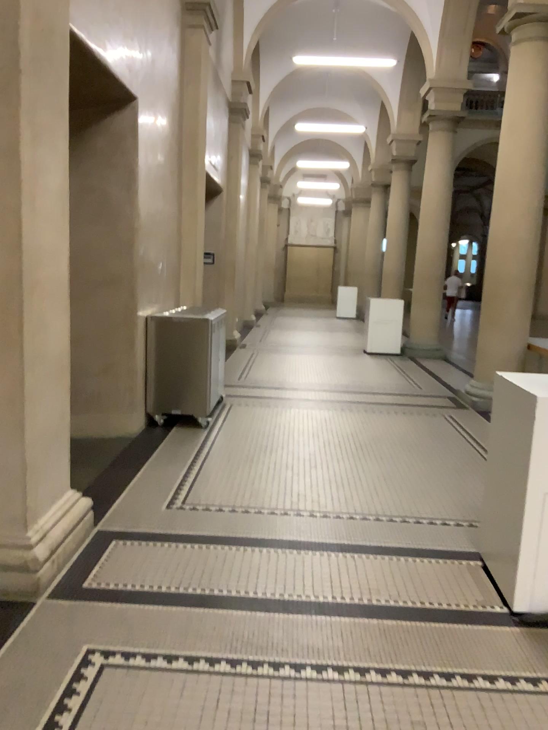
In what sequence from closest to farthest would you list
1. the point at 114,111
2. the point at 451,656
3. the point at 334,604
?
the point at 451,656 < the point at 334,604 < the point at 114,111

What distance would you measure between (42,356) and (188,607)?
1274 millimetres

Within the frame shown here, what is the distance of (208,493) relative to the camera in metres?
3.99

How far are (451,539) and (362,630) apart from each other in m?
1.10

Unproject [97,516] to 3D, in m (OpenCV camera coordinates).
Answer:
(-1.04, 0.89, 3.56)

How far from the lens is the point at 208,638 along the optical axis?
2428 mm

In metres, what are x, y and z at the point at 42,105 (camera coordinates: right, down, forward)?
(-1.01, -1.12, 2.66)

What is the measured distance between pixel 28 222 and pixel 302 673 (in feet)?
6.87

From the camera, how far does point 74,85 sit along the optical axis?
411 centimetres

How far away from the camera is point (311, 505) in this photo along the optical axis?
3850mm

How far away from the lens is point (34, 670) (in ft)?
7.21

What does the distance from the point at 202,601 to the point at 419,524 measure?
1486 millimetres

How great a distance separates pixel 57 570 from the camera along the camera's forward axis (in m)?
2.84

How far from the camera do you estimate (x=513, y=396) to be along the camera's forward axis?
2.83 meters

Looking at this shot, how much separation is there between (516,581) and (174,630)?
4.86 feet

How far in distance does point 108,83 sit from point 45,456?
2767mm

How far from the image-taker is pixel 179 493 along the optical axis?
13.0 feet

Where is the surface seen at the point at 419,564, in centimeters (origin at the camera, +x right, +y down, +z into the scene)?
(73, 103, 311)

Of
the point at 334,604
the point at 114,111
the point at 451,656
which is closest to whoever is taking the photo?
the point at 451,656

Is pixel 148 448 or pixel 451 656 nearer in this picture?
pixel 451 656

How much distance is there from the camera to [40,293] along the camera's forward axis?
8.74 ft
